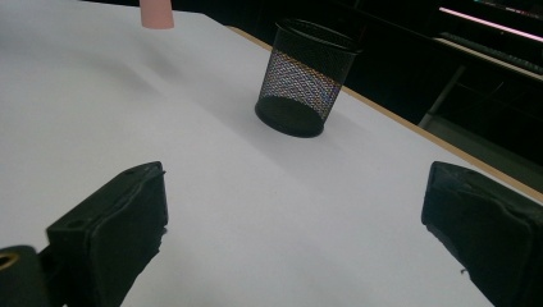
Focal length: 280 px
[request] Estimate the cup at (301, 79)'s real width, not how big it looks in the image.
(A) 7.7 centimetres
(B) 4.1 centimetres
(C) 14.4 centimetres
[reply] (A) 7.7 centimetres
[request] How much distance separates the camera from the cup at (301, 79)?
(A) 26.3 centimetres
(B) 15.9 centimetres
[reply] (A) 26.3 centimetres
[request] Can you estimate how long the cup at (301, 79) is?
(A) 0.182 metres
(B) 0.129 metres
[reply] (B) 0.129 metres
